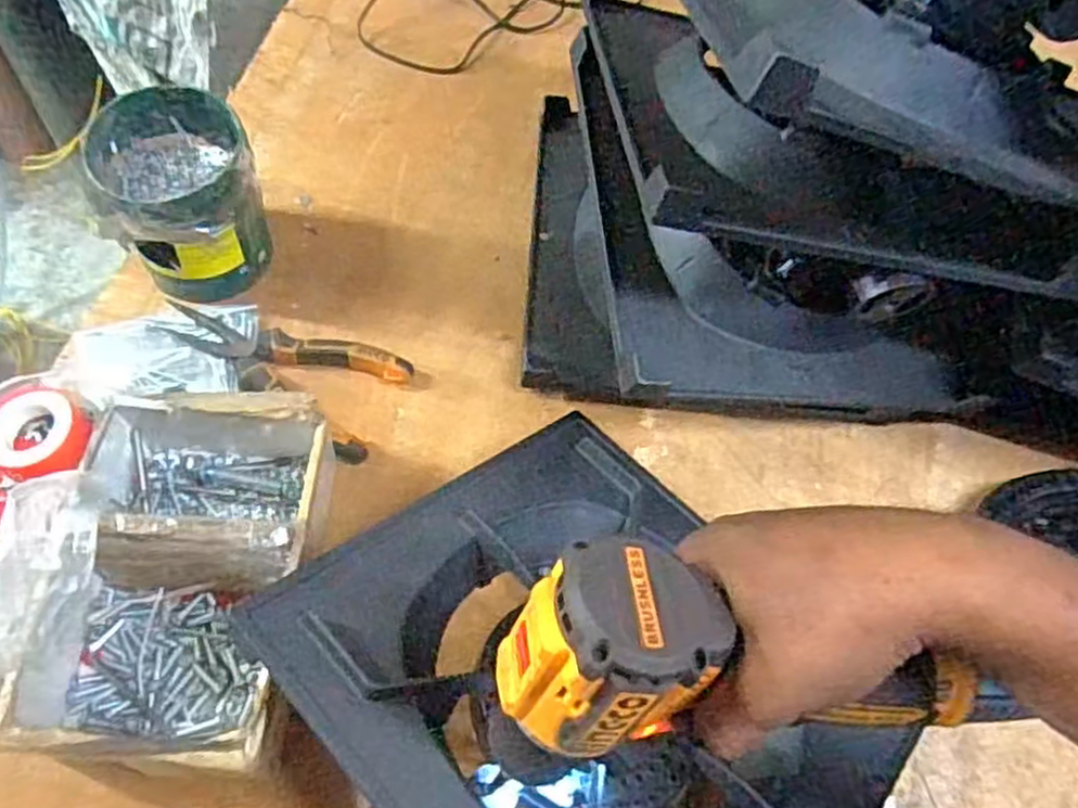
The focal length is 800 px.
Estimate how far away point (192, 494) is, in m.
0.49
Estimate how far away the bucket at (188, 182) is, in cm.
63.0
